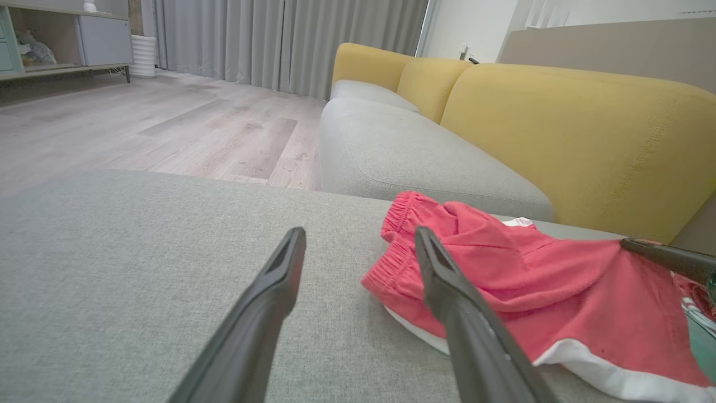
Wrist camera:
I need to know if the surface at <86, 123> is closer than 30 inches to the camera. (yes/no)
No.
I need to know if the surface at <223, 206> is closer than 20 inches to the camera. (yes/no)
Yes.
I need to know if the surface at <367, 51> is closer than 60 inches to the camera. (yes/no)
No.
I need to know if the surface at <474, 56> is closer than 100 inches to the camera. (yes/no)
Yes.
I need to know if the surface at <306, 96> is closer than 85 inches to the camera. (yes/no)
No.
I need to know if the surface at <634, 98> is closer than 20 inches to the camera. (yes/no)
No.
